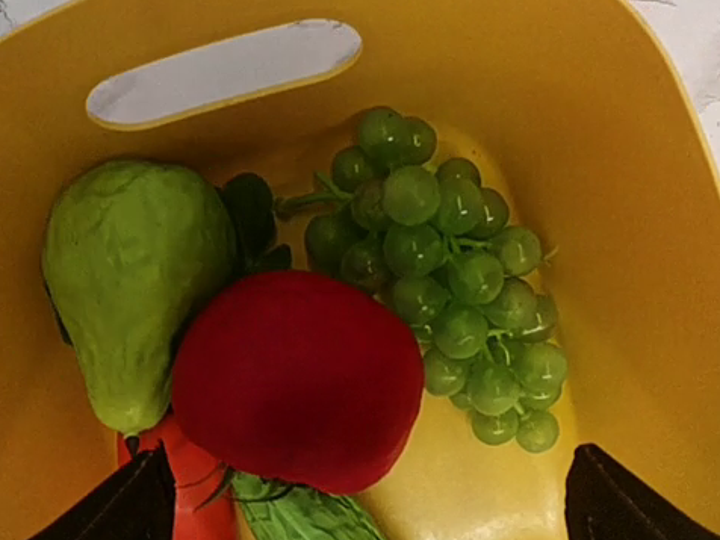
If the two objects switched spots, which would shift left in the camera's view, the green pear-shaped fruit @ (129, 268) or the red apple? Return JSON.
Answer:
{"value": "the red apple"}
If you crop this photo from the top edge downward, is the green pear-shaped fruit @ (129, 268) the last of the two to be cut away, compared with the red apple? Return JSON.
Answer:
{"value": "no"}
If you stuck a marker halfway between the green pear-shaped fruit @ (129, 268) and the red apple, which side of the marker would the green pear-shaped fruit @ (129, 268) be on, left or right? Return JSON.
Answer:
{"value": "left"}
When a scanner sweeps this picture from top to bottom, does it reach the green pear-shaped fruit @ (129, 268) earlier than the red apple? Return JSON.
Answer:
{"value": "yes"}
